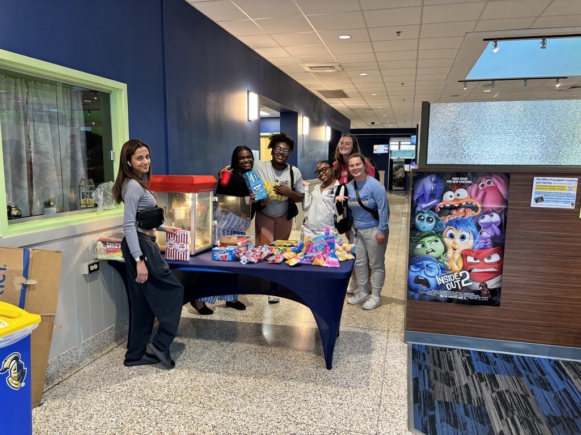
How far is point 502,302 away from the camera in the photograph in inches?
121

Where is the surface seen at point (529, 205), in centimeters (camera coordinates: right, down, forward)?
(168, -8, 298)

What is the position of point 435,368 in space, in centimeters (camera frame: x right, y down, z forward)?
(98, 103, 287)

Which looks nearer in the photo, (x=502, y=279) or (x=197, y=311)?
(x=502, y=279)

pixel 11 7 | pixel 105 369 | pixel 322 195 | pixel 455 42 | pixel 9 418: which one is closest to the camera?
pixel 9 418

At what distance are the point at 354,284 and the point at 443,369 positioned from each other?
1747mm

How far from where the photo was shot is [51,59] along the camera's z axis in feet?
8.59

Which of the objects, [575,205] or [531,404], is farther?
[575,205]

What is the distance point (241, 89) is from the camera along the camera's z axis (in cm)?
568

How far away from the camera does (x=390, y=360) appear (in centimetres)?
300

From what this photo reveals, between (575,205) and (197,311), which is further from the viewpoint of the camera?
(197,311)

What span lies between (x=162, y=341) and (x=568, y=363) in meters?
2.81

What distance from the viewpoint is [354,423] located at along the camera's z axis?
89.6 inches

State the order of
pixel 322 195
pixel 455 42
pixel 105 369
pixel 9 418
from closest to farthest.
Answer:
pixel 9 418, pixel 105 369, pixel 322 195, pixel 455 42

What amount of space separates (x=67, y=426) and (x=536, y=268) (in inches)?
123

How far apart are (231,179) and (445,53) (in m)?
4.32

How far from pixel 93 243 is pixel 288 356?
1.60 meters

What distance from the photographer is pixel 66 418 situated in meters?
2.30

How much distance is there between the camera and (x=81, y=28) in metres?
2.83

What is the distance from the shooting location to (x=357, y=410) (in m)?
2.39

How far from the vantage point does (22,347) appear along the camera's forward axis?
1.83 meters

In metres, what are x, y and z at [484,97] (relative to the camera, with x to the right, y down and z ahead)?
(4.47, -2.78, 9.74)

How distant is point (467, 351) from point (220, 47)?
13.5 feet
